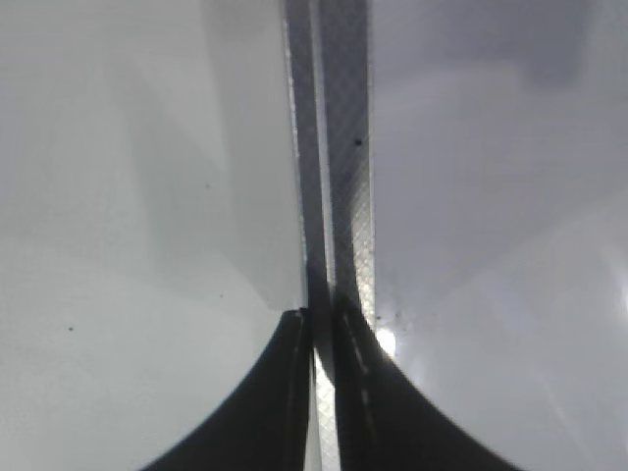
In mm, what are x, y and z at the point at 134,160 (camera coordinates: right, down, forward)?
(-43, -14, 116)

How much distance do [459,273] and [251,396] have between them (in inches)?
3.00

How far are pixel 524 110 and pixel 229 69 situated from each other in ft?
0.232

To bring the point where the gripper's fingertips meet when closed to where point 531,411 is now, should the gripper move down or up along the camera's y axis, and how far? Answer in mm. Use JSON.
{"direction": "down", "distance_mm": 30}

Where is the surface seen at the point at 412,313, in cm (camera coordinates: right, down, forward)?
(2.8, 2.7, 13.9)

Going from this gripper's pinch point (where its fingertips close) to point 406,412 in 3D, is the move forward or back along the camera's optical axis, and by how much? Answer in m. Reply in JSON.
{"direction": "back", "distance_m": 0.046}

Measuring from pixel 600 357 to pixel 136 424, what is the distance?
0.142 meters

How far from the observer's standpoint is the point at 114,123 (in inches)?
4.44

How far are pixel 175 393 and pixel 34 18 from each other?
0.104 meters

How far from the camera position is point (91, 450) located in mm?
150

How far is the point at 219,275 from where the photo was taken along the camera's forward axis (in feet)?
0.426

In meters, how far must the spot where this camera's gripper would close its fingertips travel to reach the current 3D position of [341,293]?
0.014

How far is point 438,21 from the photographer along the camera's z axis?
0.109 m

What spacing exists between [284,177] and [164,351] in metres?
0.062

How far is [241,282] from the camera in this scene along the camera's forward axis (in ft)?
0.431

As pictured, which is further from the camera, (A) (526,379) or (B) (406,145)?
(A) (526,379)

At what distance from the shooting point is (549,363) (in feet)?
0.487

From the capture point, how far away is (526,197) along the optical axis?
0.126 metres

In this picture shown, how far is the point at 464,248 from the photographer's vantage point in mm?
131

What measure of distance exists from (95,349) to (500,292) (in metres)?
0.115

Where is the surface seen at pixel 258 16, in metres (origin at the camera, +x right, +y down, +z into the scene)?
(-0.012, -0.045, 0.107)

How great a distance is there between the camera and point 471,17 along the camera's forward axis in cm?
10.8

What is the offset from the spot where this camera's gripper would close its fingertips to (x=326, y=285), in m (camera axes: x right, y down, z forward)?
(0.001, -0.015, 0.003)
